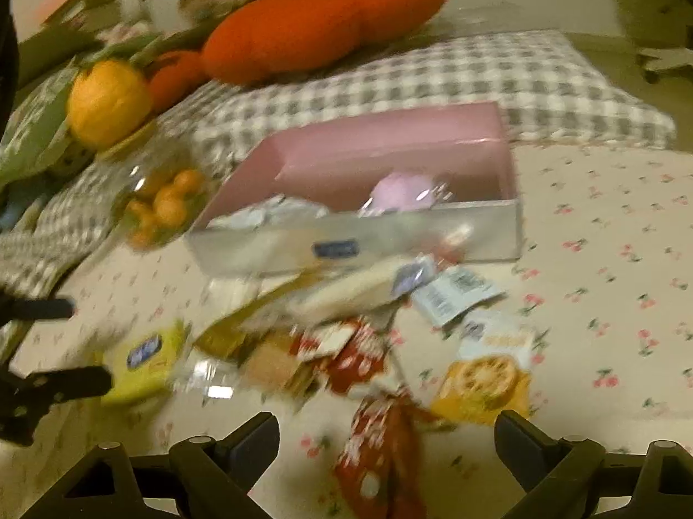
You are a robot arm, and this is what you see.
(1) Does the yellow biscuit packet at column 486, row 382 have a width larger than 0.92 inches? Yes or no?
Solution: Yes.
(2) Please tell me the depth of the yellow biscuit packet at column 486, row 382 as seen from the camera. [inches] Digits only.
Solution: 7.9
